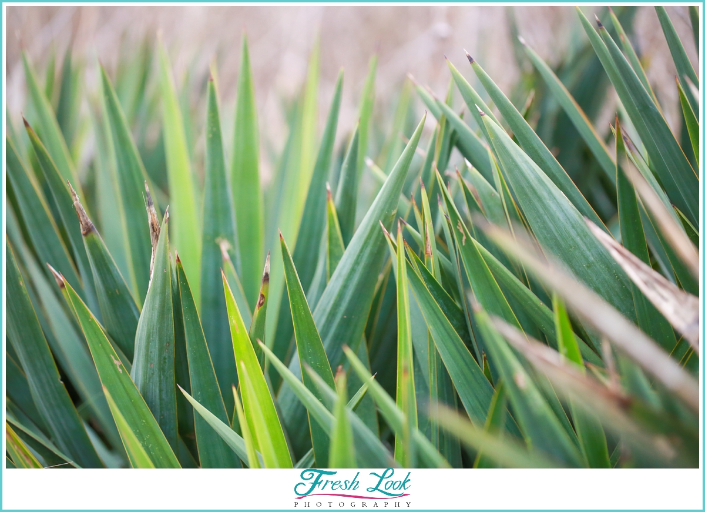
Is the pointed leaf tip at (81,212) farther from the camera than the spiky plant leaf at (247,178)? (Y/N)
N.

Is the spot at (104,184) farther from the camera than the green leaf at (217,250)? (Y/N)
Y.

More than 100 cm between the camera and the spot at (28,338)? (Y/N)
N.

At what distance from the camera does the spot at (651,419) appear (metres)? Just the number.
0.298

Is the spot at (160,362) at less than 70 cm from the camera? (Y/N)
Y.

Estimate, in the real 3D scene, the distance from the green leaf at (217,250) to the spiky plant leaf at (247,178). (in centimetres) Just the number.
13.3

